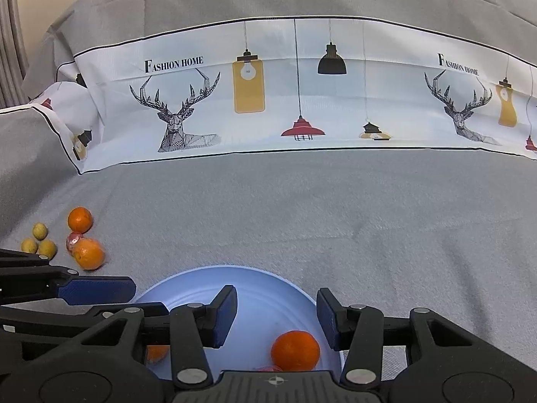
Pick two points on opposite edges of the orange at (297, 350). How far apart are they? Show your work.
True size ≈ 3.9 cm
Opposite edges: (270, 350), (320, 350)
Apparent size = 320 - 270 = 50 px
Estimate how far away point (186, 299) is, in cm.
26.4
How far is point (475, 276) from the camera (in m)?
0.264
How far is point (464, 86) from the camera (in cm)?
48.9
